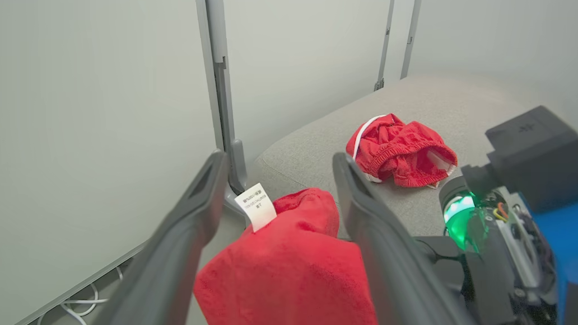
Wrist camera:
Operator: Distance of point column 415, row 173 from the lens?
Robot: 44.1 cm
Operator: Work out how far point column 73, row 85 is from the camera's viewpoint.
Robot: 48.5 cm
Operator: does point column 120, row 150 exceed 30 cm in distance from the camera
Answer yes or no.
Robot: Yes
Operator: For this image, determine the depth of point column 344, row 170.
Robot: 8.9 cm
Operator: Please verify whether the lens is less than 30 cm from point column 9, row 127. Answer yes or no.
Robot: No
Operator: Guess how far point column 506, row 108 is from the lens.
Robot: 71.9 cm
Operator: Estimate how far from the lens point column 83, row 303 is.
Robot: 66.5 cm
